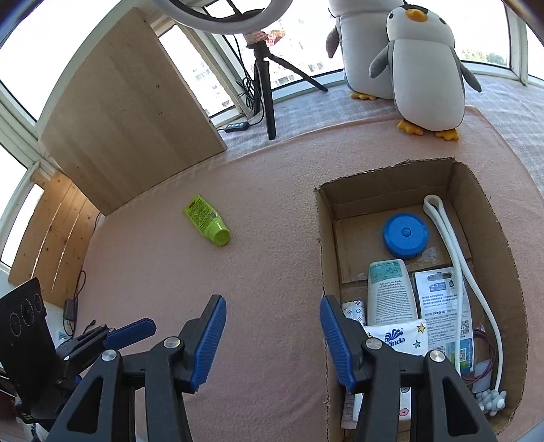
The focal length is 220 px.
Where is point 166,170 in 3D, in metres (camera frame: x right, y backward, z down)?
(-0.261, -0.505, -0.130)

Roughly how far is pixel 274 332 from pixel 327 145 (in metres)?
0.282

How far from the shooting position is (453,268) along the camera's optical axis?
0.541ft

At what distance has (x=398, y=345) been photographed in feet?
0.376

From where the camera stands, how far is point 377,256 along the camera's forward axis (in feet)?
0.697

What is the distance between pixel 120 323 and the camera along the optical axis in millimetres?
333

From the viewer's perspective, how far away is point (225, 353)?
22.7cm

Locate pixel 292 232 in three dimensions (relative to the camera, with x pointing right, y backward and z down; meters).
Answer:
(0.026, -0.279, 0.014)

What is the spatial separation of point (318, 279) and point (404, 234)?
105 mm

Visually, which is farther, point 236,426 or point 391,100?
point 391,100

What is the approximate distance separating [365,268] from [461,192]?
140mm

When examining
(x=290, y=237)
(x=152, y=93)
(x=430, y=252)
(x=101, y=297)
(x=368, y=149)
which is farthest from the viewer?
(x=101, y=297)

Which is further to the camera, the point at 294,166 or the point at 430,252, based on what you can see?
the point at 294,166

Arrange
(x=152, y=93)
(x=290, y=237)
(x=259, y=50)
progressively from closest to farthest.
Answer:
(x=290, y=237) → (x=259, y=50) → (x=152, y=93)

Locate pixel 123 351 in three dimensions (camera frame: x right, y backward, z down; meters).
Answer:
(-0.277, -0.289, 0.232)

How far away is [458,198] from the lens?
0.181m

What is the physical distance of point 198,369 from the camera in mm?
61

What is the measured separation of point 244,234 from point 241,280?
0.068m

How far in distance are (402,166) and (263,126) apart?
13.35 inches

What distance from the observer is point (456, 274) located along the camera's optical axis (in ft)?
0.477

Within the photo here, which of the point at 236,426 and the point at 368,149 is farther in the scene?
the point at 368,149

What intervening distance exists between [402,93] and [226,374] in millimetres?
438

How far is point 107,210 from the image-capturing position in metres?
0.619
